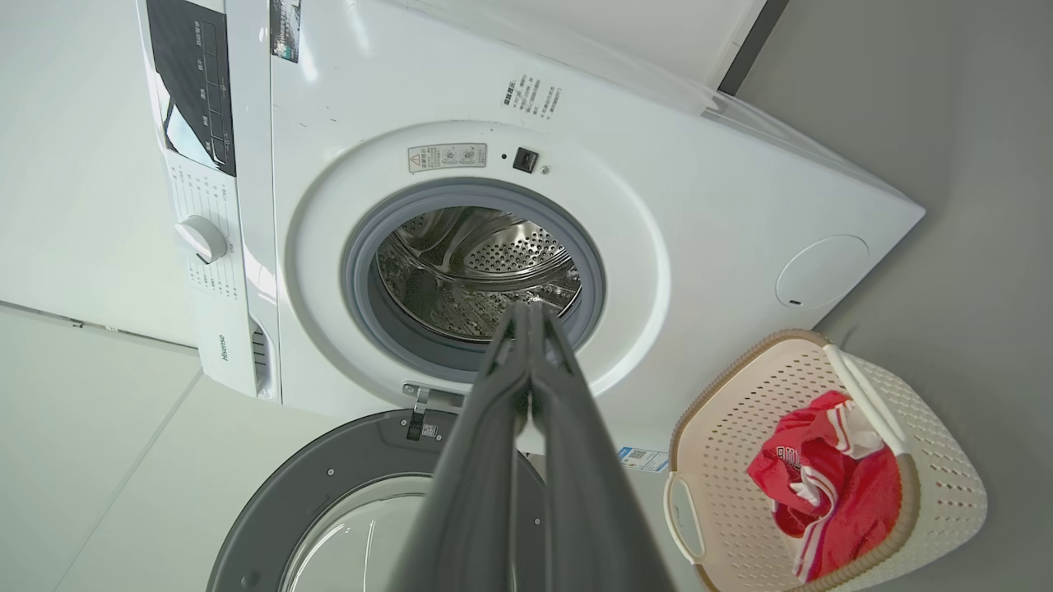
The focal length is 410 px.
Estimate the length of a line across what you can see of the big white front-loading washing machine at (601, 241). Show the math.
Physical size ≈ 87.7 cm
Opposite edges: (193, 295), (909, 201)
Size in the image = √((909 - 193)² + (295 - 201)²) = 722 px
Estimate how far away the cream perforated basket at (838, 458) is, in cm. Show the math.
Physical size ≈ 31.4 cm
Opposite edges: (694, 563), (921, 399)
Size in the image = √((921 - 694)² + (563 - 399)²) = 280 px
Distance = focal length · physical size / size in the image = 410 · 31.4 / 280 = 46.0 cm
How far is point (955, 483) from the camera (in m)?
0.33
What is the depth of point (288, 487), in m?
0.54
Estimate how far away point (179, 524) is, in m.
0.92
